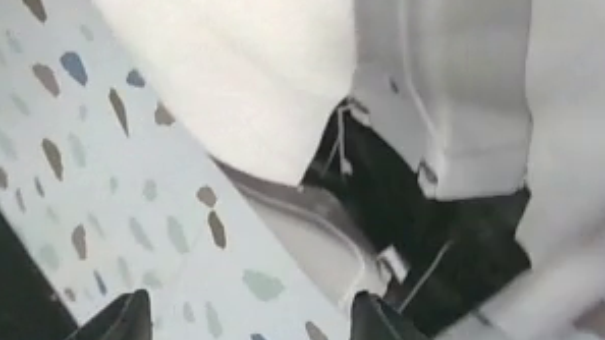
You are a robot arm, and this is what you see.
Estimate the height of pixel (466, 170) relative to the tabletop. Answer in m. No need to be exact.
0.02 metres

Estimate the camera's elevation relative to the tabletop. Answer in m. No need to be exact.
0.16 metres

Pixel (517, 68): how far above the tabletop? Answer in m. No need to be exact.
0.02 metres

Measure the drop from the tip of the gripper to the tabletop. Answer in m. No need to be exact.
0.07 metres

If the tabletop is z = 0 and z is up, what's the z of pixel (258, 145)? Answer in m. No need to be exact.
0.02 metres

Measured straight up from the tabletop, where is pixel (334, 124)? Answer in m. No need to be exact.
0.02 metres

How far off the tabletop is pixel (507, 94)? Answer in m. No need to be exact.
0.02 metres

